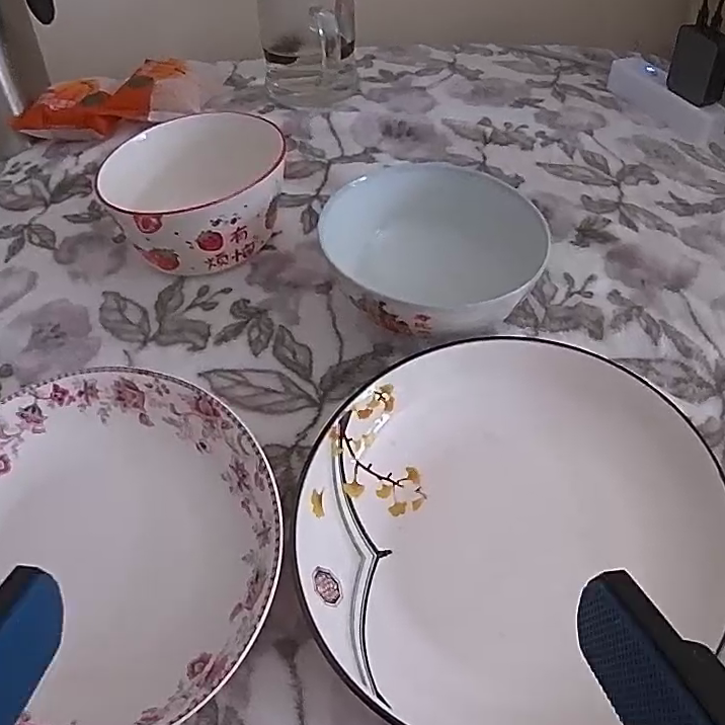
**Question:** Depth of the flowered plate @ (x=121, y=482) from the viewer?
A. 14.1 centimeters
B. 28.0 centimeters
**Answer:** B.

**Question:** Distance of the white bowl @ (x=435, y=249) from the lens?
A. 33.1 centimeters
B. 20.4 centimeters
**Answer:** A.

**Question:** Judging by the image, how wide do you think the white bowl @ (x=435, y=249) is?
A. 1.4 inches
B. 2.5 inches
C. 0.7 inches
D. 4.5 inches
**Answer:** D.

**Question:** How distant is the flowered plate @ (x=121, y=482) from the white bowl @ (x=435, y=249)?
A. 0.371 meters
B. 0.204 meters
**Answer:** B.

